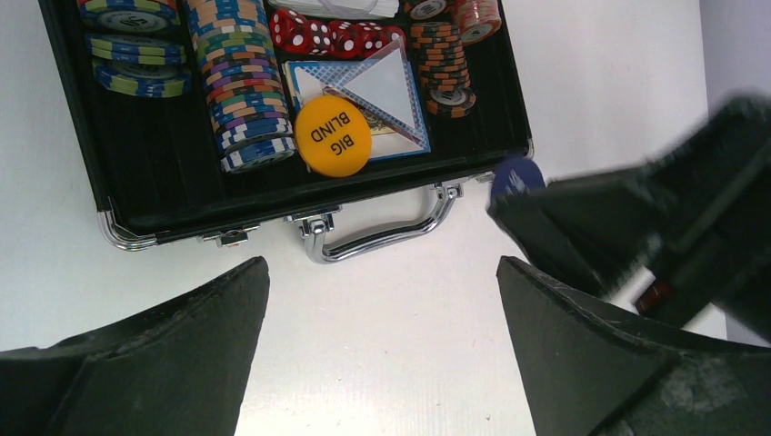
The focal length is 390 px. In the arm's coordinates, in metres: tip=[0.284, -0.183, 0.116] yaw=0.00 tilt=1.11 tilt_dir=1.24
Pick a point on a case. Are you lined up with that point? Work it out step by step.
Case: at (167, 197)
Where the gripper would land if lowered straight down: (287, 268)
Error right in the image ≈ -0.068 m
Error up in the image ≈ 0.036 m
Image right, in the arm's axes = (cos(yaw), sin(yaw)) = (cos(0.00), sin(0.00)) = (1.000, 0.000)
Image up, in the arm's axes = (-sin(yaw), cos(yaw)) = (0.000, 1.000)
Move = error right * image right + error up * image up = -0.068 * (1.000, 0.000) + 0.036 * (0.000, 1.000) = (-0.068, 0.036) m
New position = tip + move = (0.284, -0.183) + (-0.068, 0.036) = (0.216, -0.147) m
Distance to move = sqrt((-0.068)^2 + 0.036^2) = 0.077 m
Lined up (within 0.02 m)? 0.077 >= 0.02, so no
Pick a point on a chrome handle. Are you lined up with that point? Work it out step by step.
Chrome handle: at (316, 224)
Where the gripper would land if lowered straight down: (287, 268)
Error right in the image ≈ 0.006 m
Error up in the image ≈ 0.025 m
Image right, in the arm's axes = (cos(yaw), sin(yaw)) = (cos(0.00), sin(0.00)) = (1.000, 0.000)
Image up, in the arm's axes = (-sin(yaw), cos(yaw)) = (0.000, 1.000)
Move = error right * image right + error up * image up = 0.006 * (1.000, 0.000) + 0.025 * (0.000, 1.000) = (0.006, 0.025) m
New position = tip + move = (0.284, -0.183) + (0.006, 0.025) = (0.290, -0.158) m
Distance to move = sqrt(0.006^2 + 0.025^2) = 0.026 m
Lined up (within 0.02 m)? 0.026 >= 0.02, so no
